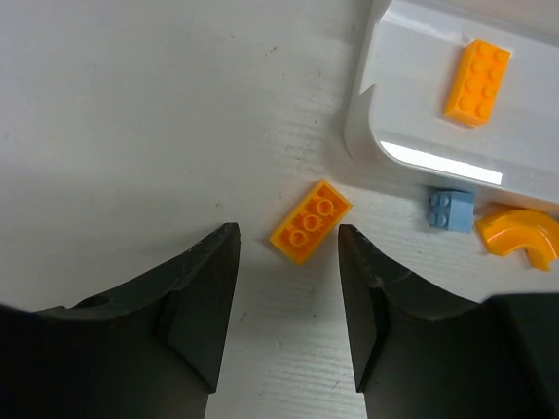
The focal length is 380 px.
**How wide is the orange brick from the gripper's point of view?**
1.7 centimetres

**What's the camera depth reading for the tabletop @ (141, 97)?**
15.0 centimetres

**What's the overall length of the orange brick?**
3.2 centimetres

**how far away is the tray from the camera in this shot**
16.1 centimetres

